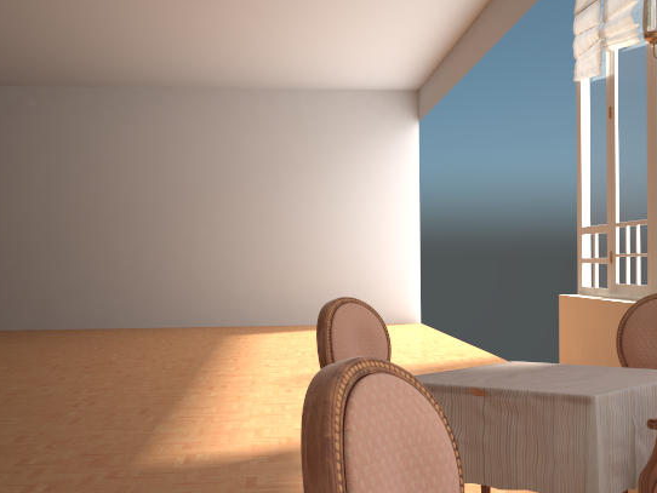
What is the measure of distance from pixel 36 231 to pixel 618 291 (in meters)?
12.9

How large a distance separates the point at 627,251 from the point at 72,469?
373 cm

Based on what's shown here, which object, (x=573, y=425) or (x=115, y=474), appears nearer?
(x=573, y=425)

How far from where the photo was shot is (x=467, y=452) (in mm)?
3307

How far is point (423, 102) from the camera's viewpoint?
1779 centimetres

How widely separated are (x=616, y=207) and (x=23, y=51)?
10.4 meters

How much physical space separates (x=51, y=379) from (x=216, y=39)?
5.82 meters

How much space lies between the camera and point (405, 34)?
1395 centimetres

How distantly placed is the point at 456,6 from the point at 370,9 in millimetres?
998

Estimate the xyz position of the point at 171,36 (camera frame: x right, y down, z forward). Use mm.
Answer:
(-2012, -2703, 14200)

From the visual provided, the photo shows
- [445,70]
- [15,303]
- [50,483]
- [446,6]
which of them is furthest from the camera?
[15,303]

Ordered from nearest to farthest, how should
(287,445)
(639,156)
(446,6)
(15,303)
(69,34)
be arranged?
1. (287,445)
2. (639,156)
3. (446,6)
4. (69,34)
5. (15,303)

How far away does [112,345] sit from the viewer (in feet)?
47.0

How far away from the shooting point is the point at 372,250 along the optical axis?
1838 cm

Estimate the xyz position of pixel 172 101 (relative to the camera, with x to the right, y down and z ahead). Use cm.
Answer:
(-257, -241, 1826)

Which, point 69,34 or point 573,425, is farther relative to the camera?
point 69,34

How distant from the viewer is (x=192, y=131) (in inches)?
719

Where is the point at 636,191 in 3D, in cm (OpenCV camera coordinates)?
(198, -35, 680)

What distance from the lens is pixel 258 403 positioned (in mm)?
8163

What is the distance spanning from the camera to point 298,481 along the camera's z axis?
17.2ft

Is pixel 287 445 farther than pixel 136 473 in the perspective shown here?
Yes

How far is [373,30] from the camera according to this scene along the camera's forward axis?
1375 cm

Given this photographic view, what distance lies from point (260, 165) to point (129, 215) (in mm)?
2315
